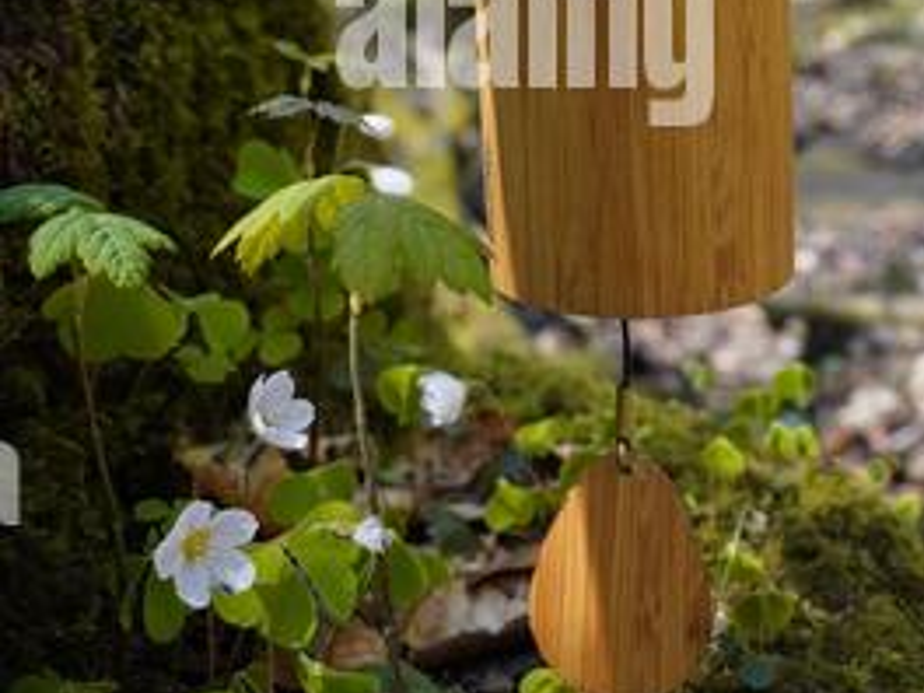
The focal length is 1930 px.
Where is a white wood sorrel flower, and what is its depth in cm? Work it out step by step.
Pixel: (208, 551)
Edges: (180, 596), (243, 509)
Span in the image = sqrt((243 - 180)**2 + (596 - 509)**2) = 107 px
Real span ~ 2.0 cm
Distance = focal length * real span / span in the image = 1930 * 2.0 / 107 = 36.1 cm
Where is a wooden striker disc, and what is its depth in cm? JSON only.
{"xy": [621, 586], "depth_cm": 39.6}
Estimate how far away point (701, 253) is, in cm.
39.1
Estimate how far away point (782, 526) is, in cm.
48.6
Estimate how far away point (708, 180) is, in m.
0.392
